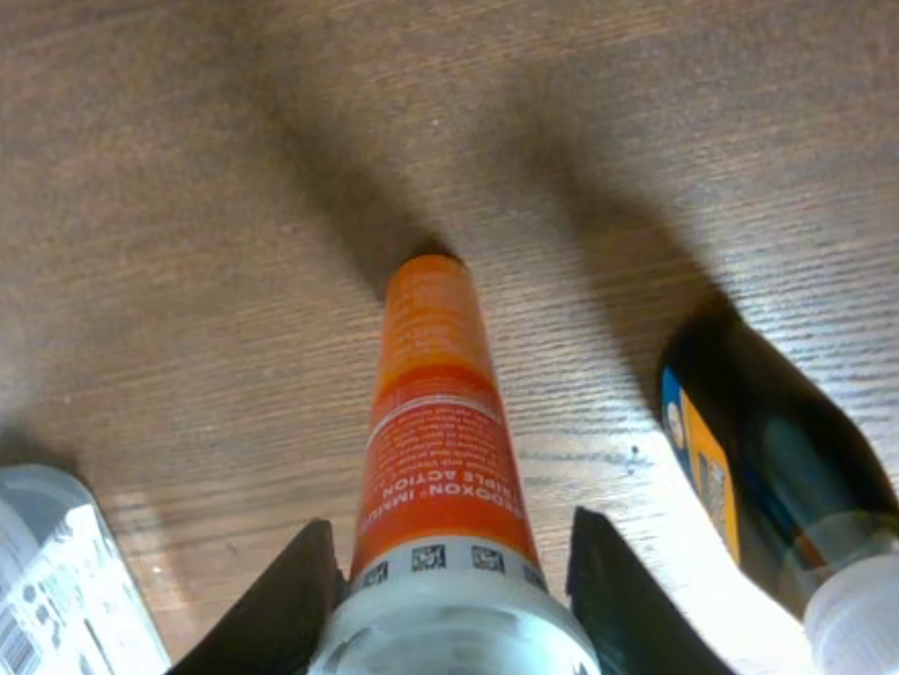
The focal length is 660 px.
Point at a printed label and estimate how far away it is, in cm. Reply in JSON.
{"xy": [698, 447], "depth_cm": 17.2}
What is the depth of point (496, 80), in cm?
17.8
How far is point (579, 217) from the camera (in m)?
0.192
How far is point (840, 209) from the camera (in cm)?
18.9
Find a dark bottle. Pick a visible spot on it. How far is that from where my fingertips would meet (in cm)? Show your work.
Where the fingertips would meet: at (424, 556), depth ~ 9.5 cm
Dark bottle: at (783, 470), depth ~ 14.3 cm
Ahead = object depth - fingertip depth = 14.3 - 9.5 = 4.8 cm
Right of the fingertips ~ 7.8 cm
Down from the fingertips ~ -0.1 cm
Straight-line distance = sqrt(ahead**2 + right**2 + down**2) = sqrt(4.8**2 + 7.8**2 + (-0.1)**2) = 9.2 cm
